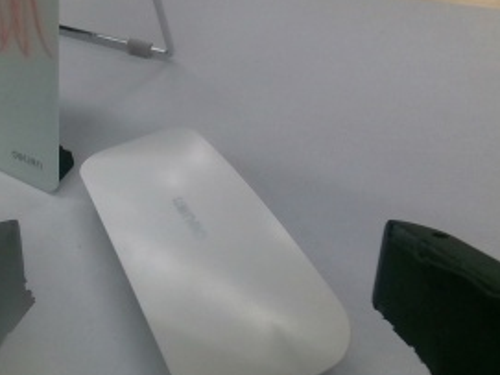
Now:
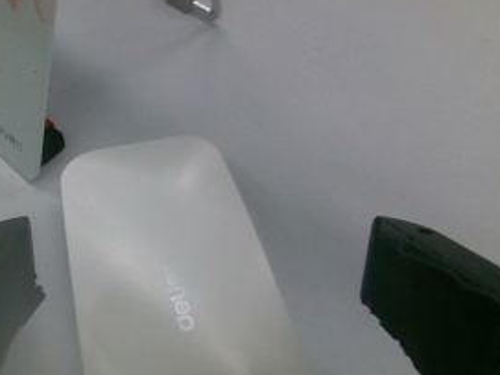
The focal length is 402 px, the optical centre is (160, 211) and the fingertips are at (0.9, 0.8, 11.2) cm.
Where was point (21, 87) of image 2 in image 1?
[37, 114]
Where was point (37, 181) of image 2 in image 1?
[58, 192]
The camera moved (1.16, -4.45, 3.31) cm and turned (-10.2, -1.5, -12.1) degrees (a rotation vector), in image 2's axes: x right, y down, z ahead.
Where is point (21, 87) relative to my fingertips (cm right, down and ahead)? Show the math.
Match in image 1: (37, 114)
Lens distortion: small
Without the rotation = (37, 114) rotated by (10.2, 1.5, 12.1) degrees = (73, 11)
Disparity in y = 11 - 87 = -76 px
Pixels from centre = 11 - 211 = -200 px
Depth = (focal length * move down - pixels from centre * move ahead) / disparity = (402 * (-4.45) - (-200) * 3.31) / (-76) = (-1788.9 - (-662)) / (-76) = -1126.9 / (-76) = 14.8 cm
Right of the camera = (x - centre x) * depth / focal length = (21 - 160) * 14.8 / 402 = -5.1 cm
Down from the camera = (y - centre y) * depth / focal length = (87 - 211) * 14.8 / 402 = -4.6 cm
From the fingertips = (right, down, depth) - fingertips = (-5.1, -4.6, 14.8) - (0.9, 0.8, 11.2) = (-6.0, -5.4, 3.6) cm
Between the fingers? no
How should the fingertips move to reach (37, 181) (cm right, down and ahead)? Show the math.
Match in image 1: (58, 192)
Lens distortion: small
Without the rotation = (58, 192) rotated by (10.2, 1.5, 12.1) degrees = (80, 99)
Disparity in y = 99 - 181 = -82 px
Pixels from centre = 99 - 211 = -112 px
Depth = (focal length * move down - pixels from centre * move ahead) / disparity = (402 * (-4.45) - (-112) * 3.31) / (-82) = (-1788.9 - (-370.72)) / (-82) = -1418.18 / (-82) = 17.3 cm
Right of the camera = (x - centre x) * depth / focal length = (37 - 160) * 17.3 / 402 = -5.3 cm
Down from the camera = (y - centre y) * depth / focal length = (181 - 211) * 17.3 / 402 = -1.3 cm
From the fingertips = (right, down, depth) - fingertips = (-5.3, -1.3, 17.3) - (0.9, 0.8, 11.2) = (-6.2, -2.1, 6.1) cm
Between the fingers? no
